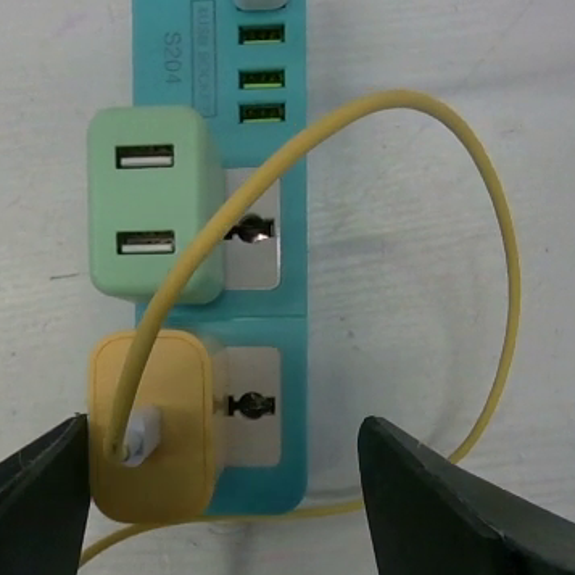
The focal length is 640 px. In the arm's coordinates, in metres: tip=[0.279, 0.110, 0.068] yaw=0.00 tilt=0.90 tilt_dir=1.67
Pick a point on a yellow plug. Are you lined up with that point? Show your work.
Yellow plug: pixel (171, 485)
Going straight down, the gripper lands at: (226, 434)
Offset right in the picture ≈ -0.010 m
Offset up in the picture ≈ -0.010 m
Picture right, in the arm's axes = (cos(yaw), sin(yaw)) = (cos(0.00), sin(0.00)) = (1.000, 0.000)
Picture up, in the arm's axes = (-sin(yaw), cos(yaw)) = (0.000, 1.000)
Move = offset right · picture right + offset up · picture up = -0.010 · (1.000, 0.000) + (-0.010) · (0.000, 1.000) = (-0.010, -0.010) m
Goal = tip + move = (0.279, 0.110) + (-0.010, -0.010) = (0.269, 0.100) m
Distance to move = √((-0.010)² + (-0.010)²) = 0.014 m
Lined up (within 0.02 m)? 0.014 < 0.02, so yes
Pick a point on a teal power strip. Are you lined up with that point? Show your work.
Teal power strip: pixel (216, 58)
Going straight down, the gripper lands at: (226, 434)
Offset right in the picture ≈ -0.006 m
Offset up in the picture ≈ 0.099 m
Picture right, in the arm's axes = (cos(yaw), sin(yaw)) = (cos(0.00), sin(0.00)) = (1.000, 0.000)
Picture up, in the arm's axes = (-sin(yaw), cos(yaw)) = (0.000, 1.000)
Move = offset right · picture right + offset up · picture up = -0.006 · (1.000, 0.000) + 0.099 · (0.000, 1.000) = (-0.006, 0.099) m
Goal = tip + move = (0.279, 0.110) + (-0.006, 0.099) = (0.273, 0.209) m
Distance to move = √((-0.006)² + 0.099²) = 0.099 m
Lined up (within 0.02 m)? 0.099 ≥ 0.02, so no
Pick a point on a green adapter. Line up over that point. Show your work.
Green adapter: pixel (157, 182)
Going straight down, the gripper lands at: (226, 434)
Offset right in the picture ≈ -0.014 m
Offset up in the picture ≈ 0.055 m
Picture right, in the arm's axes = (cos(yaw), sin(yaw)) = (cos(0.00), sin(0.00)) = (1.000, 0.000)
Picture up, in the arm's axes = (-sin(yaw), cos(yaw)) = (0.000, 1.000)
Move = offset right · picture right + offset up · picture up = -0.014 · (1.000, 0.000) + 0.055 · (0.000, 1.000) = (-0.014, 0.055) m
Goal = tip + move = (0.279, 0.110) + (-0.014, 0.055) = (0.265, 0.165) m
Distance to move = √((-0.014)² + 0.055²) = 0.057 m
Already lined up (within 0.02 m)? 0.057 ≥ 0.02, so no
